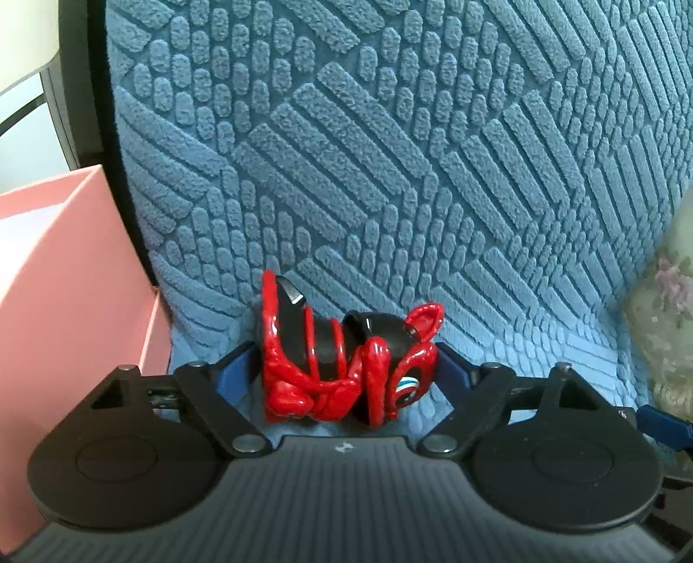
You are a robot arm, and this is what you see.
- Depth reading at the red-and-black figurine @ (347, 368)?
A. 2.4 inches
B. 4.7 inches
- B
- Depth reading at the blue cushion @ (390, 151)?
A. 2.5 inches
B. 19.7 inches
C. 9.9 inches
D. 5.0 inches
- D
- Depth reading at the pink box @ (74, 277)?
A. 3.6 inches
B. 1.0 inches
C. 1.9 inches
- A
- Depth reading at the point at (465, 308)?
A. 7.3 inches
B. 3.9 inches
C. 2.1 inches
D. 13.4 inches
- A
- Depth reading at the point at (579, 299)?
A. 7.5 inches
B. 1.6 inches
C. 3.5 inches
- A
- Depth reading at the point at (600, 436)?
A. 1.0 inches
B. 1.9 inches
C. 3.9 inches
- B
